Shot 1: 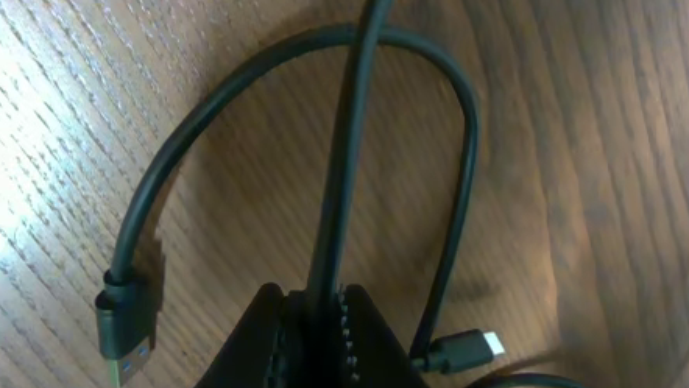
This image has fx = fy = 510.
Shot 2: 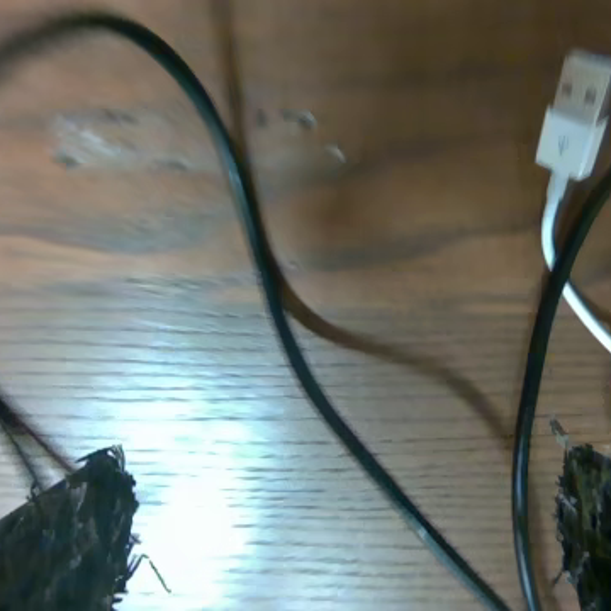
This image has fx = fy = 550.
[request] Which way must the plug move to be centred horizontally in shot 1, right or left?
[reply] Right.
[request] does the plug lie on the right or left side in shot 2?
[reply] Right.
